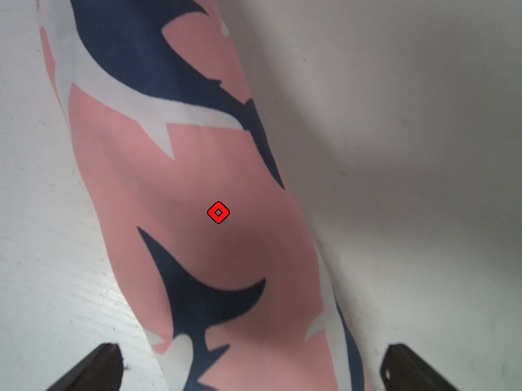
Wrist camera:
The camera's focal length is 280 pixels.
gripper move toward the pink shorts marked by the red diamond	Left 1 cm, up 3 cm and forward 4 cm.
